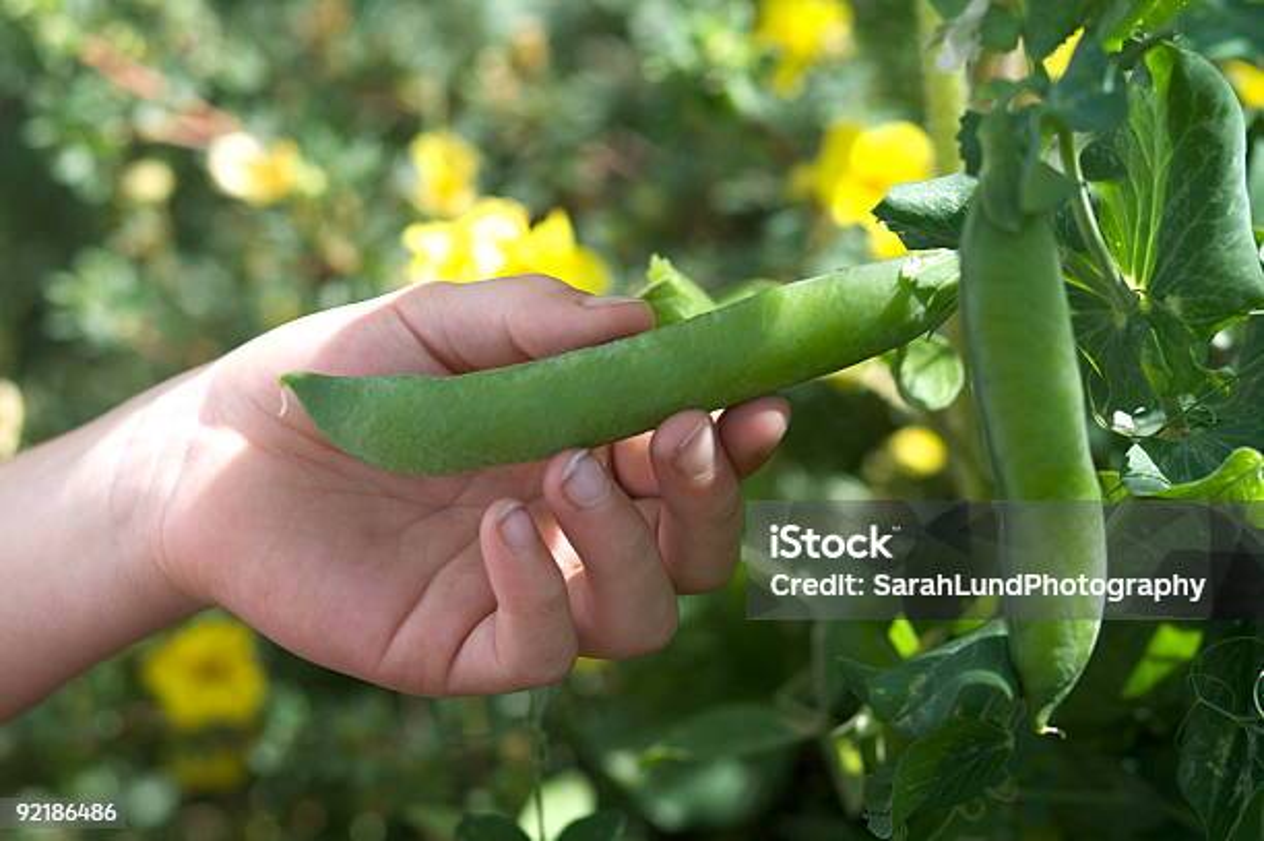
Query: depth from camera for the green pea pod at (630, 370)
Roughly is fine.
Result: 15 in
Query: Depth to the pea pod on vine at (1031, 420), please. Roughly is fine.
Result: 14 in
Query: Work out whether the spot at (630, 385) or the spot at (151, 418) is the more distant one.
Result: the spot at (151, 418)
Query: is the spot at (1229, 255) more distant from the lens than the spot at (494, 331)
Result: no
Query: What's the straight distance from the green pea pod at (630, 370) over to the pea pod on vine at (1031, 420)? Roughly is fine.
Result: 3 in
